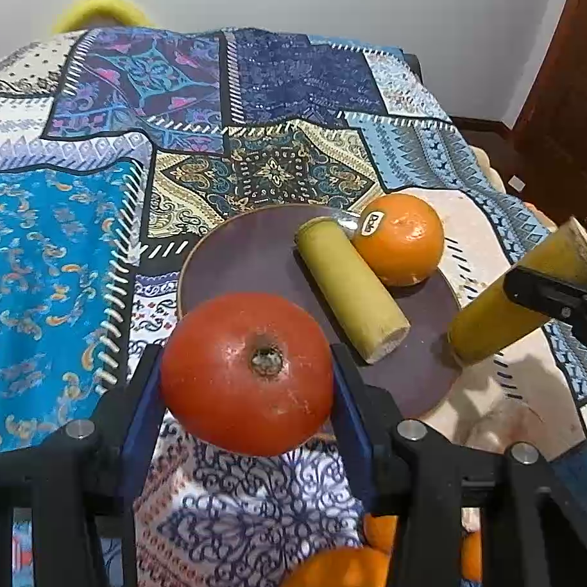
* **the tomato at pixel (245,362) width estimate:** 4.6 centimeters.
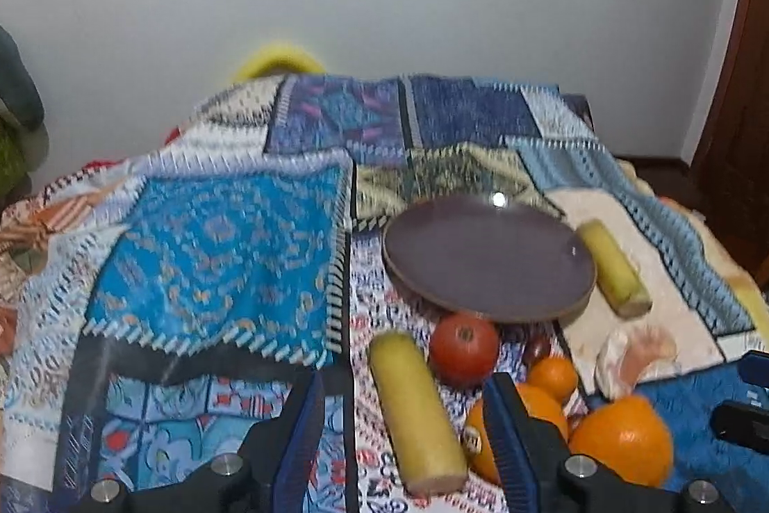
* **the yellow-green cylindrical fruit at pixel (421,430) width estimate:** 3.6 centimeters.
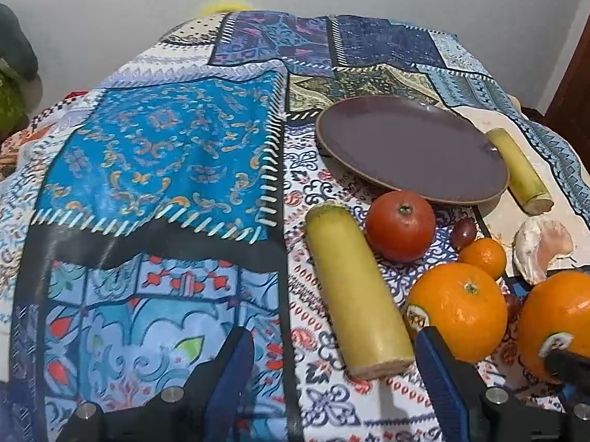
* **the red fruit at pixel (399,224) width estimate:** 4.7 centimeters.
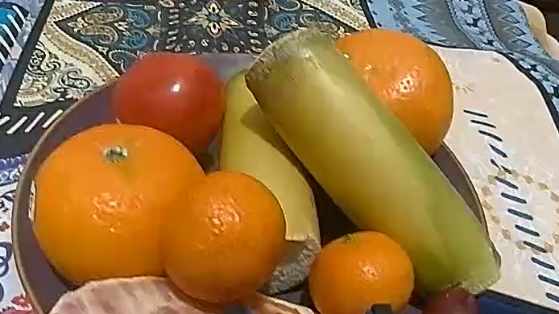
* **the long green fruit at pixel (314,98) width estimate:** 3.5 centimeters.
